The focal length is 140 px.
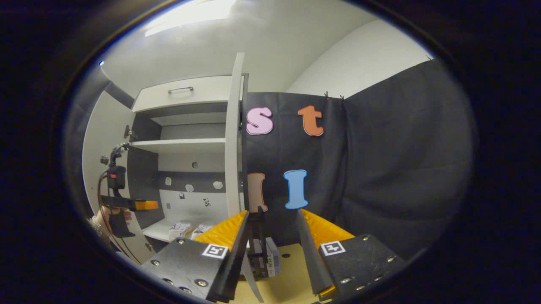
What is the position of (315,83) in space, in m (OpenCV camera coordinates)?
(0.587, -1.085, 1.513)

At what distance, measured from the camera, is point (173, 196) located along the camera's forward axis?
1.888ft

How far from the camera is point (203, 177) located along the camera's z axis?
2.070 ft

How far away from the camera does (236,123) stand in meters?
0.171

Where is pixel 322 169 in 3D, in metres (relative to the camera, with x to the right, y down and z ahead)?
(0.349, 0.110, 0.867)

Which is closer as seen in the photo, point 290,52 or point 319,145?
point 319,145

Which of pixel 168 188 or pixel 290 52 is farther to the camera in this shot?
pixel 290 52

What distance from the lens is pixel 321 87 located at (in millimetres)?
1399

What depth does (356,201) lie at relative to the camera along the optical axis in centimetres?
73.5

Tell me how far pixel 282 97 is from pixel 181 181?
98.7cm

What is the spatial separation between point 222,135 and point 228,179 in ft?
1.901

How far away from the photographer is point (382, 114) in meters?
0.606

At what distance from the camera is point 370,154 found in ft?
2.273

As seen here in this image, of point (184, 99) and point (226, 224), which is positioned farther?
point (184, 99)

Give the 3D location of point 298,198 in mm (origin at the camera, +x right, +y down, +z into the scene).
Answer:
(180, 320, 834)

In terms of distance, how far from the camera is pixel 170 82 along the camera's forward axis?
39.0 cm

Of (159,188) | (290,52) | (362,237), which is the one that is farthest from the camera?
(290,52)

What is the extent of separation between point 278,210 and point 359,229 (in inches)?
23.55

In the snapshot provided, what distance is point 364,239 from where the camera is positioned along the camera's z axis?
61mm

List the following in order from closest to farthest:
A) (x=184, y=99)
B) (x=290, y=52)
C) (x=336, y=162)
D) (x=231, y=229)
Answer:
(x=231, y=229) → (x=184, y=99) → (x=336, y=162) → (x=290, y=52)

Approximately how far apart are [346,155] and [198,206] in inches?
40.21

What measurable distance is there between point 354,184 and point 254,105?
3.219ft

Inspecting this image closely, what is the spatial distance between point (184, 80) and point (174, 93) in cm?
8.3
